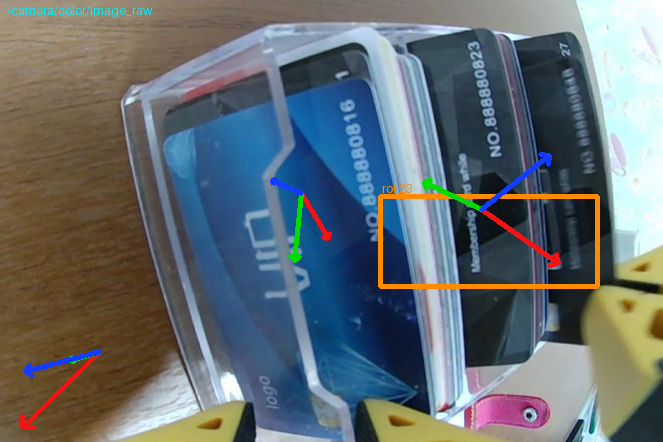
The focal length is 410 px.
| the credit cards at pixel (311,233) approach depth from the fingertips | 1 cm |
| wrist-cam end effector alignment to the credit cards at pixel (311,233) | left: 0 cm; up: 4 cm |
